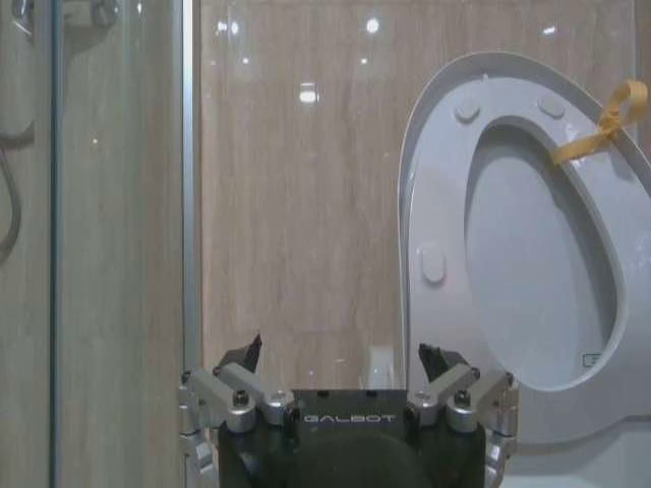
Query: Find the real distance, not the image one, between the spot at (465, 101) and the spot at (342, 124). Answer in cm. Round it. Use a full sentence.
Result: The spot at (465, 101) and the spot at (342, 124) are 28 cm apart.
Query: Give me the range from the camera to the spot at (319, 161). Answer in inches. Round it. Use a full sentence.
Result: In camera coordinates, the spot at (319, 161) has a depth of 28 in.
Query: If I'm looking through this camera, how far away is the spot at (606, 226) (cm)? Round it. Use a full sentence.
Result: The distance from the camera to the spot at (606, 226) is 45 cm.
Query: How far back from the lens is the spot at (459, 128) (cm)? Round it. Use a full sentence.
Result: The depth of the spot at (459, 128) is 51 cm.
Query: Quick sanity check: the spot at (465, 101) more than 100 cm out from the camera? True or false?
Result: false
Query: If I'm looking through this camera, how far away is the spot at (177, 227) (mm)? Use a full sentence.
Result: The spot at (177, 227) has a depth from the camera of 671 mm.
